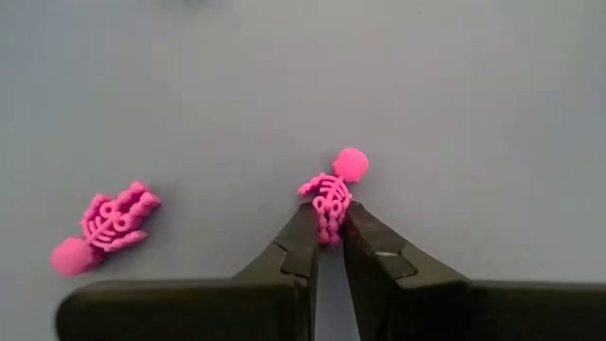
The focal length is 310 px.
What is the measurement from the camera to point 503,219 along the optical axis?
0.381 ft

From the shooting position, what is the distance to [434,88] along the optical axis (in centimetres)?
12.6

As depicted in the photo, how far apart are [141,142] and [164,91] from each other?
22mm

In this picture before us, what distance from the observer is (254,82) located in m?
0.12

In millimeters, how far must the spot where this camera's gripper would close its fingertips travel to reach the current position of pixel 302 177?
20

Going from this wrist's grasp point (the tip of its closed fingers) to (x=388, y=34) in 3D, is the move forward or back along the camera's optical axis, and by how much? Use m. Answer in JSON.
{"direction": "forward", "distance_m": 0.021}

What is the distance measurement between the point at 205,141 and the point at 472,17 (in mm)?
125

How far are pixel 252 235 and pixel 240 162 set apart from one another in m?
0.03

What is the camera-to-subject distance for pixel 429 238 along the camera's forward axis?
0.11 meters

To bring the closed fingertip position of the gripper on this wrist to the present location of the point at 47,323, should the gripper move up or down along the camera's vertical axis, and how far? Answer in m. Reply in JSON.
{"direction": "down", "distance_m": 0.032}

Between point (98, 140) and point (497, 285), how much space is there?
0.13 meters

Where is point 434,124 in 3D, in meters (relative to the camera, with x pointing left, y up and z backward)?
(-0.052, 0.018, -0.123)

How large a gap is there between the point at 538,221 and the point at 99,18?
19.1 centimetres

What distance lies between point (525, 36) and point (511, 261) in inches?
3.80

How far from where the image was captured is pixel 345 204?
106 millimetres

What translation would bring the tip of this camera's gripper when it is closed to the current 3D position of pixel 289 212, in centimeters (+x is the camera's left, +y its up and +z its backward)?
(1.5, 0.3, -0.3)

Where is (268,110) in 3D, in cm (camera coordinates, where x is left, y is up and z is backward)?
(1.3, 2.3, -12.1)

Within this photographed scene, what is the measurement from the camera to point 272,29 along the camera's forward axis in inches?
5.05

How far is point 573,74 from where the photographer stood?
131 millimetres

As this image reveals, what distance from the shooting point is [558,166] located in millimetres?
122

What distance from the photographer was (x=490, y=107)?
0.13 meters

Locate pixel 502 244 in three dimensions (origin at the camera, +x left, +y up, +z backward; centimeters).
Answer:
(-7.4, -2.8, -11.4)
